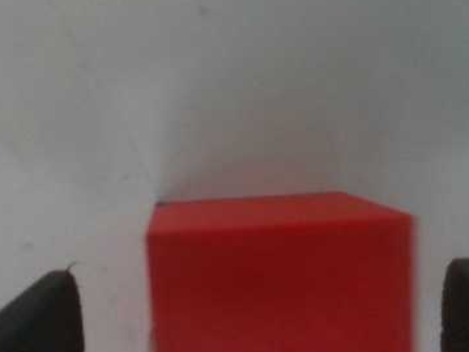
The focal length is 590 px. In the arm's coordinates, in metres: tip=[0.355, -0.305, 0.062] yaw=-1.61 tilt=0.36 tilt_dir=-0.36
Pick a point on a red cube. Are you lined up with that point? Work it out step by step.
Red cube: pixel (282, 268)
Where the gripper would land: (268, 302)
Gap right in the picture ~ 0.004 m
Gap up in the picture ~ 0.007 m
Picture right, in the arm's axes = (cos(yaw), sin(yaw)) = (cos(-1.61), sin(-1.61)) = (-0.039, -0.999)
Picture up, in the arm's axes = (-sin(yaw), cos(yaw)) = (0.999, -0.039)
Move = gap right * picture right + gap up * picture up = 0.004 * (-0.039, -0.999) + 0.007 * (0.999, -0.039) = (0.007, -0.004) m
Goal = tip + move = (0.355, -0.305) + (0.007, -0.004) = (0.362, -0.309) m
Length of the move = sqrt(0.007**2 + (-0.004)**2) = 0.008 m
Lined up (within 0.02 m)? 0.008 < 0.02, so yes
